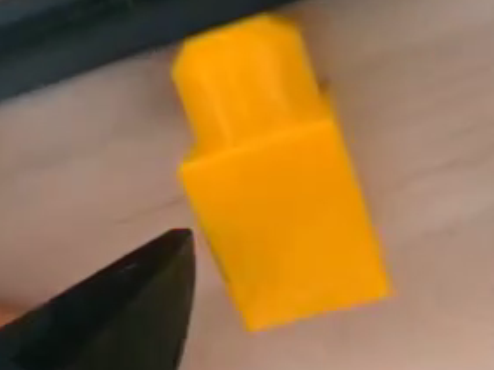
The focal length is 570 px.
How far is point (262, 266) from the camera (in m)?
0.109
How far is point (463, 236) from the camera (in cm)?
13.3
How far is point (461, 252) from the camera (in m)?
0.134
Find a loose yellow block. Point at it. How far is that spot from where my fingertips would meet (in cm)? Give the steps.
Where the fingertips would meet: at (351, 254), depth ≈ 11.0 cm
Loose yellow block: at (267, 177), depth ≈ 10.4 cm
Ahead = object depth - fingertip depth = 10.4 - 11.0 = -0.6 cm
Right of the fingertips ≈ -1.6 cm
Down from the fingertips ≈ -1.5 cm
Total distance = √(ahead² + right² + down²) = √((-0.6)² + (-1.6)² + (-1.5)²) = 2.3 cm
